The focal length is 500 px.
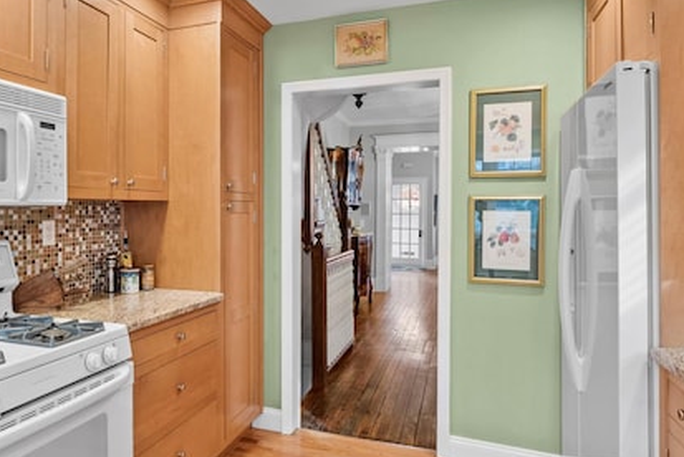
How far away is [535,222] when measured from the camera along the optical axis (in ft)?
9.07

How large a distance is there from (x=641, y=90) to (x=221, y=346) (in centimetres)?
209

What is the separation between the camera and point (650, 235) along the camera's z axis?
174cm

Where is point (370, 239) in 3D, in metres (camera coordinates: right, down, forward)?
(0.38, 0.15, 7.57)

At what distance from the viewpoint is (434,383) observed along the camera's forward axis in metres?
4.03

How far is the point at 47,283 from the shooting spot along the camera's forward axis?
2.03 meters

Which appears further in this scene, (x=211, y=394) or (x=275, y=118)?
(x=275, y=118)

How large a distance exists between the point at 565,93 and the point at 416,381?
7.76 ft

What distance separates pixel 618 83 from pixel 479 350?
1.61m

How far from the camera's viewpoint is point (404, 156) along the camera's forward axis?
11155 mm

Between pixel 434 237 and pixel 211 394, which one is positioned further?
pixel 434 237

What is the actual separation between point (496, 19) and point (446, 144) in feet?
2.30

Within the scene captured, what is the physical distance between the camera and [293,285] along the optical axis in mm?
3150

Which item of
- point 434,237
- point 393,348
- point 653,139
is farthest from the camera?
point 434,237

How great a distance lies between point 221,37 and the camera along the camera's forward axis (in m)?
2.55

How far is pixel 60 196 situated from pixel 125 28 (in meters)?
0.95

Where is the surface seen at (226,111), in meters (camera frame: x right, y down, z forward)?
(-0.63, -0.63, 2.65)

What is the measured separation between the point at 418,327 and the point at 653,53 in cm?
435

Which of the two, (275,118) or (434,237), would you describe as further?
(434,237)

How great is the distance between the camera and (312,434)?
311 cm

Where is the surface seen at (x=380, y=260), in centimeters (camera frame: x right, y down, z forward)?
(57, 51, 828)

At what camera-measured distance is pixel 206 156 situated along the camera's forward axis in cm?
257

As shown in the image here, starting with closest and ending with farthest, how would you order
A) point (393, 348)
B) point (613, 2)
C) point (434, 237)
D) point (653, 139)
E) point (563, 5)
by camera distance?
point (653, 139)
point (613, 2)
point (563, 5)
point (393, 348)
point (434, 237)
